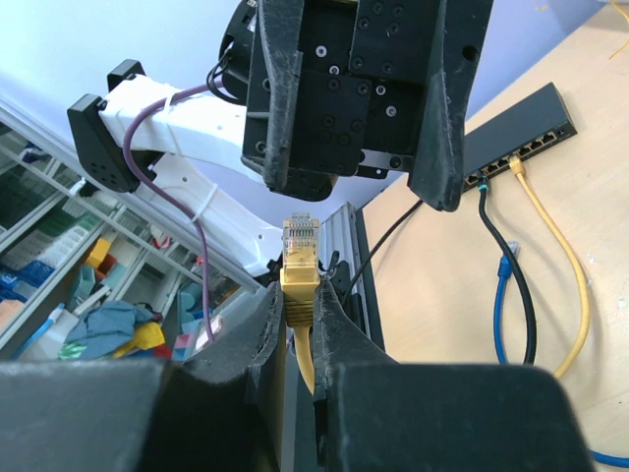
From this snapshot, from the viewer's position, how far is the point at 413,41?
17.5 cm

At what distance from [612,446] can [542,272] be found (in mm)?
162

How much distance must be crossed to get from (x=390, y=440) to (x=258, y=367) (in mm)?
32

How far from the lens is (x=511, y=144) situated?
0.491 m

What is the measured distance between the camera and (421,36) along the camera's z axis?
17.5 centimetres

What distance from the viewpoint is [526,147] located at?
0.478 metres

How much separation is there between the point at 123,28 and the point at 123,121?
349mm

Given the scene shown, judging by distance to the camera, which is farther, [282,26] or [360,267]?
[360,267]

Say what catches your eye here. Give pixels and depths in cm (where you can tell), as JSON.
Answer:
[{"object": "plug", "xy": [300, 239], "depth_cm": 14.3}, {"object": "small black box", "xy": [521, 133], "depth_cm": 49.1}, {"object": "blue cable", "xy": [497, 324]}, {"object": "black cable", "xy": [521, 285]}]

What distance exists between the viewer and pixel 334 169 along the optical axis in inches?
7.49

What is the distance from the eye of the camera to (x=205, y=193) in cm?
48.6

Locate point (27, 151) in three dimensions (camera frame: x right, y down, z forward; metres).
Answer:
(-1.345, -0.405, 1.786)

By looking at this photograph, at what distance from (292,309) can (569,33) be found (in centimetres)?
76.2

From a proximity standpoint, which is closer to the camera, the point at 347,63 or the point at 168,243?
the point at 347,63

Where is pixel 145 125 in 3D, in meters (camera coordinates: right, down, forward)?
(-0.163, -0.109, 0.370)

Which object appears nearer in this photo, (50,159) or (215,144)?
(215,144)

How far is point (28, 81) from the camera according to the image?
2.173 feet

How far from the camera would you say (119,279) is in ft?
6.488
